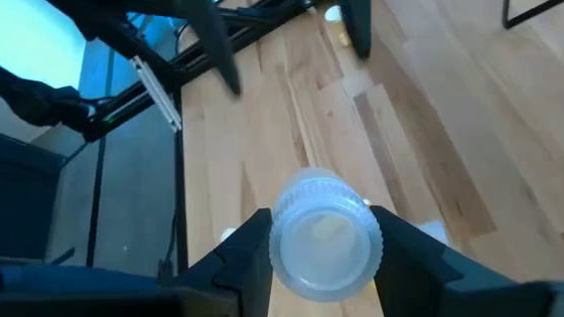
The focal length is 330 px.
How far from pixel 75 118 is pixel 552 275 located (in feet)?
2.74

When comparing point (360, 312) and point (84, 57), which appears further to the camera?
point (84, 57)

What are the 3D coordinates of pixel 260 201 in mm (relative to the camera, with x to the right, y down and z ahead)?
(-31, 63, 471)

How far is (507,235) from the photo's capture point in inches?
12.14

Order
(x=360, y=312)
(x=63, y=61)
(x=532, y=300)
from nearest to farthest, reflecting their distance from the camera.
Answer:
(x=532, y=300), (x=360, y=312), (x=63, y=61)

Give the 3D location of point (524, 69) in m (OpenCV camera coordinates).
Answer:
(0.272, -0.100, 0.358)

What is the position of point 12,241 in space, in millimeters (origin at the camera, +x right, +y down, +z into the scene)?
(-1636, 502, 1996)

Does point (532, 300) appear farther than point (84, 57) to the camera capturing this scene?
No

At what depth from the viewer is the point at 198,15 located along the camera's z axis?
13.6 centimetres

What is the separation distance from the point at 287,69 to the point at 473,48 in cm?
27.3

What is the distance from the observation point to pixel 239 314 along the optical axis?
6.2 cm

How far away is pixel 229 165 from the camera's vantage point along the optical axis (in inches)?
20.84

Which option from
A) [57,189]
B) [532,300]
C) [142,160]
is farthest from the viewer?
[57,189]

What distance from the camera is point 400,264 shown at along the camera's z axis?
2.94 inches

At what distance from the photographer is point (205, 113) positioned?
60.8cm

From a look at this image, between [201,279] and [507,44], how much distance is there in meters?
0.45

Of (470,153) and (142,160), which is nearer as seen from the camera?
(470,153)

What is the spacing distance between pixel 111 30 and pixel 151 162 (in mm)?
1456

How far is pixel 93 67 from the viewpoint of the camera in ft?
9.21

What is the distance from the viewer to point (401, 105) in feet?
1.38

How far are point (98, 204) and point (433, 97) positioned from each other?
7.098 feet

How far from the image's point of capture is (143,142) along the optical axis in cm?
201.0

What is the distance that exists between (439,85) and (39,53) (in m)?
3.14
